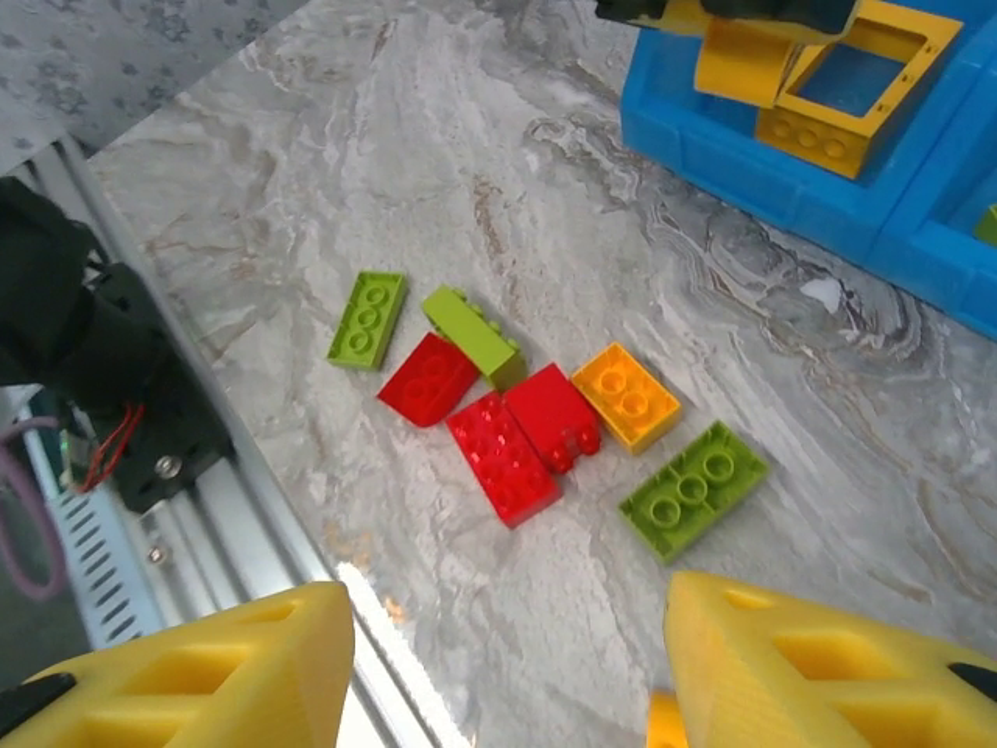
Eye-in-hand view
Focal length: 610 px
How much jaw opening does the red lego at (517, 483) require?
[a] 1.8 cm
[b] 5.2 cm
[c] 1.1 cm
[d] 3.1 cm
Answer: [d]
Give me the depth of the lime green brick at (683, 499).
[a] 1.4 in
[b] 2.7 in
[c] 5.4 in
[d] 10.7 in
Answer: [d]
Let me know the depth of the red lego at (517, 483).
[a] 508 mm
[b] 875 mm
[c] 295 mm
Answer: [c]
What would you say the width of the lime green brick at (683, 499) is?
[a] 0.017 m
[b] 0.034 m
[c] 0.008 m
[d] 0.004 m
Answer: [b]
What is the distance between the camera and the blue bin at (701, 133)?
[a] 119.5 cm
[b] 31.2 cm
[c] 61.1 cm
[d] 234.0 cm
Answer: [b]
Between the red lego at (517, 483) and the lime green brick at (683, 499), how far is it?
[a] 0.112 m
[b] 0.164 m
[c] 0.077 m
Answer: [c]
